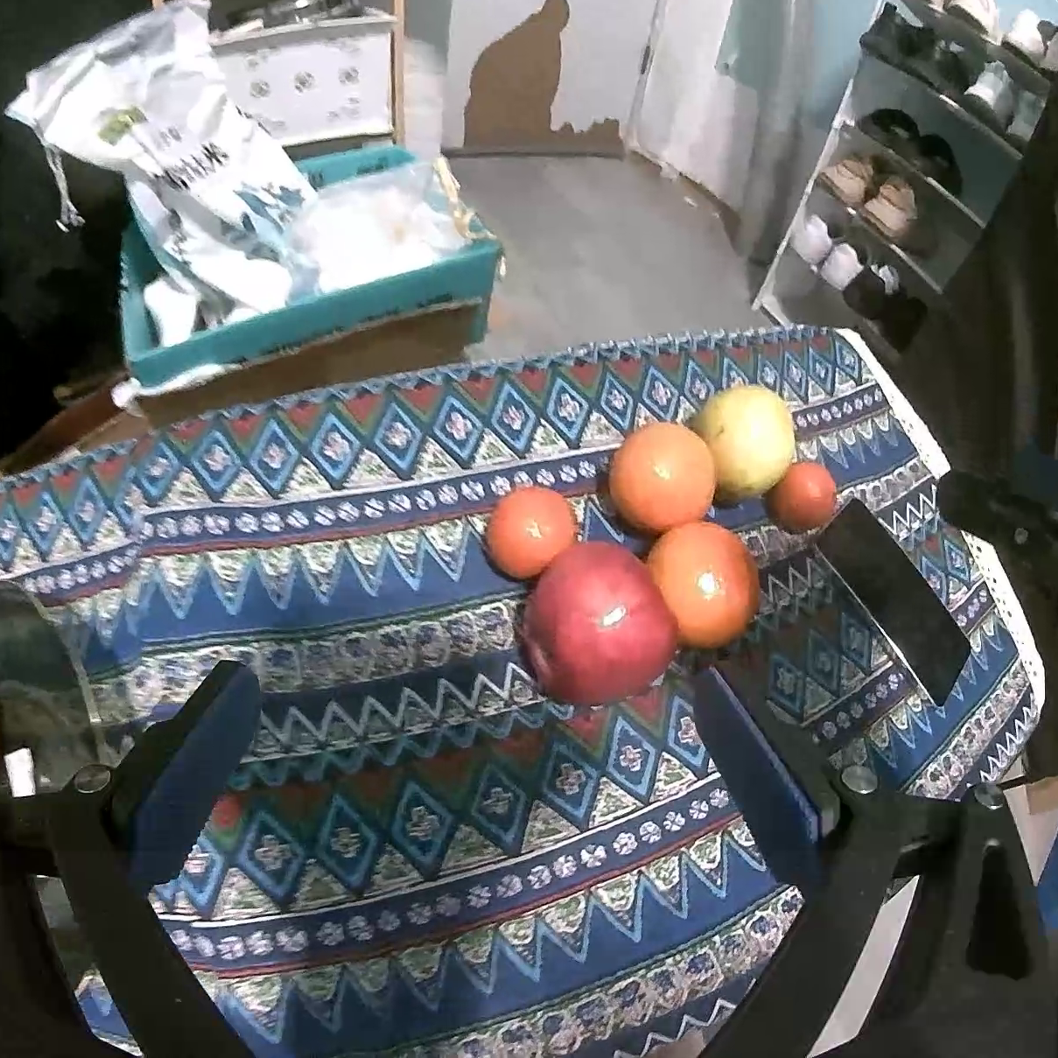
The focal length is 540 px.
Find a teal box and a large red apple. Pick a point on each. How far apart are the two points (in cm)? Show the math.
Teal box: at (465, 273), depth ≈ 46.6 cm
Large red apple: at (597, 629), depth ≈ 21.1 cm
Offset across the image ≈ 27.5 cm
Depth offset = 46.6 - 21.1 = 25.5 cm
Straight-line distance = sqrt(offset across the image^2 + depth offset^2) = sqrt(27.5^2 + 25.5^2) = 37.5 cm
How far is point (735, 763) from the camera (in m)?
0.086
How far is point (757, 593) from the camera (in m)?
0.250
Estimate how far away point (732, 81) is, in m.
1.047
